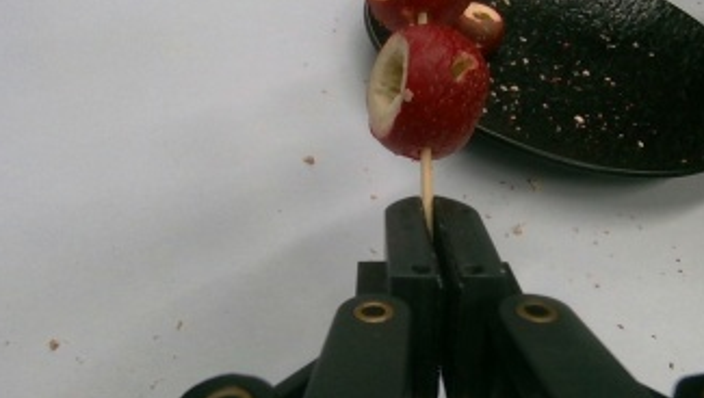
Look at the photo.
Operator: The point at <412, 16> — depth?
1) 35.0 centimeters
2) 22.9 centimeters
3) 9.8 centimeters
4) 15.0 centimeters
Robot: 3
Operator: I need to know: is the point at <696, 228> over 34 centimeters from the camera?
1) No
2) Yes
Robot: 1
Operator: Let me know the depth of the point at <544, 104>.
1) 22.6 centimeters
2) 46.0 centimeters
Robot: 1
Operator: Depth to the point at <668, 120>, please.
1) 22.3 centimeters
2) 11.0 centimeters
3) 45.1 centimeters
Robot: 1
